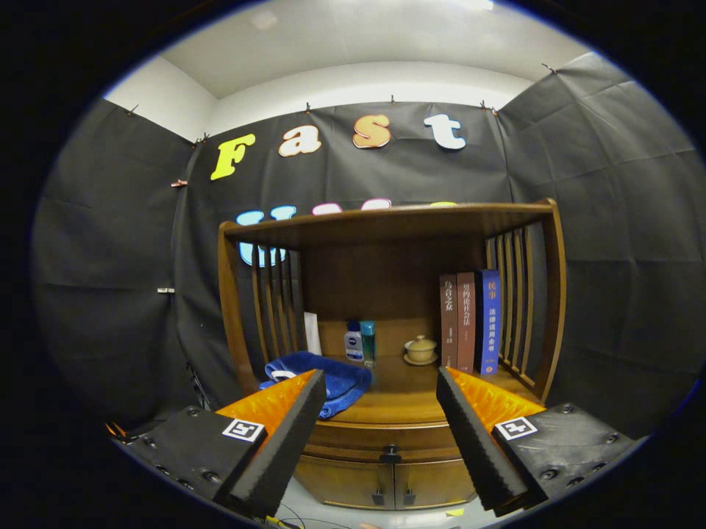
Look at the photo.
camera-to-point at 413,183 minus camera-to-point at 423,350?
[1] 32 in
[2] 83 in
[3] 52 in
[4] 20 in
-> 4
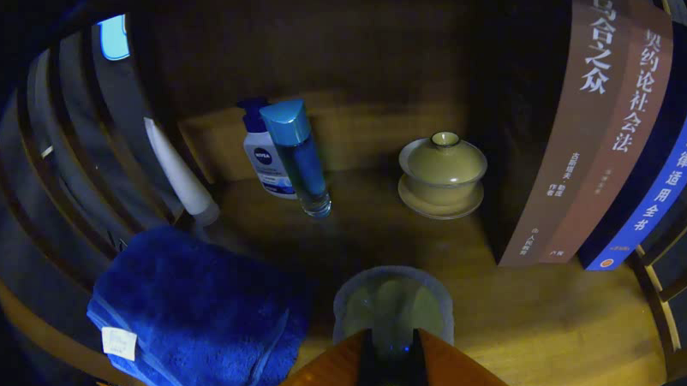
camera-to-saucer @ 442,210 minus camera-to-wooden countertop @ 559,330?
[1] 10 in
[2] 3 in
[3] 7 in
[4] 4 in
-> 4
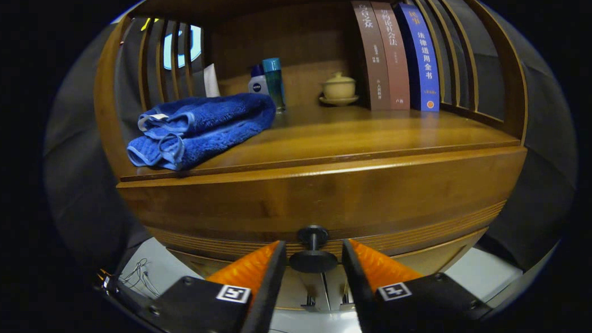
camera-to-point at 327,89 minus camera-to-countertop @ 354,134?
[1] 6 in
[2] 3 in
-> 1
